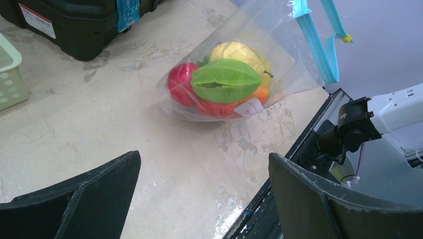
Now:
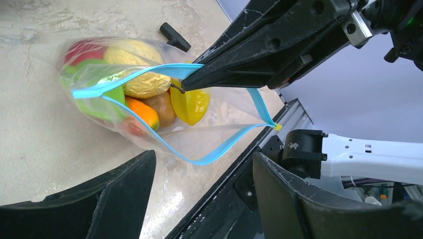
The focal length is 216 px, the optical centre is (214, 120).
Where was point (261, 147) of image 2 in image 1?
[316, 130]
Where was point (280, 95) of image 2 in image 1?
[323, 88]
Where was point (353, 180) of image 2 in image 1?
[420, 157]
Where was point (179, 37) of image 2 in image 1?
hidden
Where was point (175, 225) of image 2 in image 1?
[257, 191]
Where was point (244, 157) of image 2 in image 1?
[302, 140]
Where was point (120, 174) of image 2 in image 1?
on the gripper
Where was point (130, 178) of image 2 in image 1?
on the gripper
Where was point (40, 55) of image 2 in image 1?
[145, 76]
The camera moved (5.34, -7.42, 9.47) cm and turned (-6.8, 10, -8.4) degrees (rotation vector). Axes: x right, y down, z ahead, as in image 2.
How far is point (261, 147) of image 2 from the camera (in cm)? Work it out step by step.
In image 1: (316, 130)
Lens distortion: small
Corrected for the turn = (316, 130) rotated by (6.8, -10, 8.4) degrees = (272, 116)
Shift in y = 116 - 147 = -31 px
Pixels from centre = 116 - 120 = -4 px
Depth = (focal length * move down - pixels from centre * move ahead) / shift = (216 * (-7.42) - (-4) * 9.47) / (-31) = (-1602.72 - (-37.88)) / (-31) = -1564.84 / (-31) = 50.5 cm
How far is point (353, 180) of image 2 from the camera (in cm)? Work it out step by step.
In image 1: (420, 157)
Lens distortion: small
Corrected for the turn = (420, 157) rotated by (6.8, -10, 8.4) degrees = (350, 151)
Shift in y = 151 - 180 = -29 px
Pixels from centre = 151 - 120 = 31 px
Depth = (focal length * move down - pixels from centre * move ahead) / shift = (216 * (-7.42) - 31 * 9.47) / (-29) = (-1602.72 - 293.57) / (-29) = -1896.29 / (-29) = 65.4 cm
